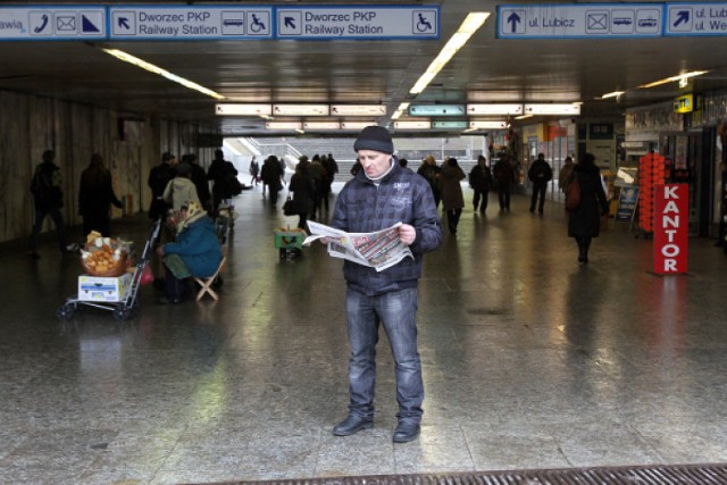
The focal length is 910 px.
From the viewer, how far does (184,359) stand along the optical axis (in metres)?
7.12

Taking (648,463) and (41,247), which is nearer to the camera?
(648,463)

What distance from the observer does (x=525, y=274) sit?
12.0 m

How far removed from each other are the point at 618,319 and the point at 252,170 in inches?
1696

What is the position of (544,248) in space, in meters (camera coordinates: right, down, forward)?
(3.08, 0.10, 15.38)

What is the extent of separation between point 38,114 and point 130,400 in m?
13.6

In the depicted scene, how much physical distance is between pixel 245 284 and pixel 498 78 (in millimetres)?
7060

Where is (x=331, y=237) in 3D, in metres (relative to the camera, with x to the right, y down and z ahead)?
(-0.17, -0.02, 4.80)

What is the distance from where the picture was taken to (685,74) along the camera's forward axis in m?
14.7

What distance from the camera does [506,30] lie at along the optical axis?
29.2ft

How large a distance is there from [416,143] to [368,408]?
6175cm

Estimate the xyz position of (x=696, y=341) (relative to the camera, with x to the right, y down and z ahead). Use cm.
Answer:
(282, 84, 766)

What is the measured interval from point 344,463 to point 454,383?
177 centimetres

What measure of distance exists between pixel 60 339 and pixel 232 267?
16.3 ft

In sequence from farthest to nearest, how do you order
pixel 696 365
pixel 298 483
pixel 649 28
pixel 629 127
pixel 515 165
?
pixel 515 165 → pixel 629 127 → pixel 649 28 → pixel 696 365 → pixel 298 483

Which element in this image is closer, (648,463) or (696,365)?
(648,463)

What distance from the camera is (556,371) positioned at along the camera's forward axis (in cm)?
664

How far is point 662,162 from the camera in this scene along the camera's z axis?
17.0m

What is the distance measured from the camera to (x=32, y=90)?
16844 millimetres

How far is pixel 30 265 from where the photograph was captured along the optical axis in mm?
13234

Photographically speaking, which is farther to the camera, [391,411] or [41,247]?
[41,247]

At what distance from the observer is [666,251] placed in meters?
11.5

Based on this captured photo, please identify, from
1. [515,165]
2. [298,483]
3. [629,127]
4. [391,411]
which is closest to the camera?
[298,483]
